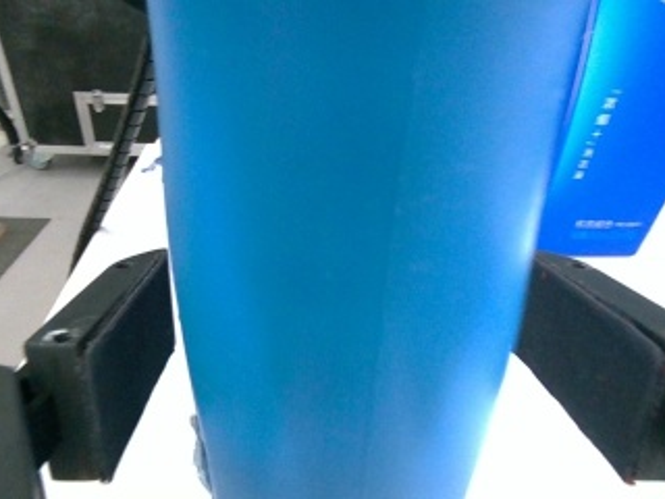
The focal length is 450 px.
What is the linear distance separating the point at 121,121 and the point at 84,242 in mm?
102

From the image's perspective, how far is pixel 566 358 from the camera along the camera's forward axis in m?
0.084

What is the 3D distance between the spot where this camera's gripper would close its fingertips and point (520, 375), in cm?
15.9

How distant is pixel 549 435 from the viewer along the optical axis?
202mm

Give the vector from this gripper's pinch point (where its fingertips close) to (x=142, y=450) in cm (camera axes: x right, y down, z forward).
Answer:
(-7.8, 7.5, 6.4)

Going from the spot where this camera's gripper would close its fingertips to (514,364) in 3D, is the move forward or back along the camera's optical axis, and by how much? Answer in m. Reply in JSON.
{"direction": "forward", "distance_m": 0.123}

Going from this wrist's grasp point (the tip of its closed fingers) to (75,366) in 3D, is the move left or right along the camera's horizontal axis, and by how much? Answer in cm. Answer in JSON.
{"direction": "left", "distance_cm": 3.7}

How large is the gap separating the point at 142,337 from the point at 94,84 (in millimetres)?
1783

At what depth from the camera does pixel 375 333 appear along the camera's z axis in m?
0.065

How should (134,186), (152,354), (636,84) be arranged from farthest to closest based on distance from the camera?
(134,186) > (636,84) > (152,354)

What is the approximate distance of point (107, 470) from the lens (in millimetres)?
67

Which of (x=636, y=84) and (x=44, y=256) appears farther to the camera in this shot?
(x=44, y=256)

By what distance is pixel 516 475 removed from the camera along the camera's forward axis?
0.184 meters

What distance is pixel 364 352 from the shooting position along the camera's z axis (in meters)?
0.067

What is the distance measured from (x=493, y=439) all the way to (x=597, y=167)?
0.609 ft

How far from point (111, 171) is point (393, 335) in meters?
0.277

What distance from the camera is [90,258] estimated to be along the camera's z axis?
28.2cm

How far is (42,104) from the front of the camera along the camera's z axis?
62.50 inches

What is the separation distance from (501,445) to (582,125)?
0.187 metres

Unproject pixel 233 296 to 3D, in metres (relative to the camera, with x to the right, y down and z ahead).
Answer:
(-0.015, 0.007, 0.066)

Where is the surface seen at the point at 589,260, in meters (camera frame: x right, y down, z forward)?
(0.178, 0.008, 0.327)

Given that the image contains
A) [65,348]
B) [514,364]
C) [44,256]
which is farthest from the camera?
[44,256]

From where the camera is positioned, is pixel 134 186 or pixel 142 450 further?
pixel 134 186

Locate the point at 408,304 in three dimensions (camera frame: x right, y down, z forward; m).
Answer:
(0.010, 0.008, 0.064)

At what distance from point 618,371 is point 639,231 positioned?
30.2cm

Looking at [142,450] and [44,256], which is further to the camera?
[44,256]

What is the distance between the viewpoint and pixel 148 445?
178mm
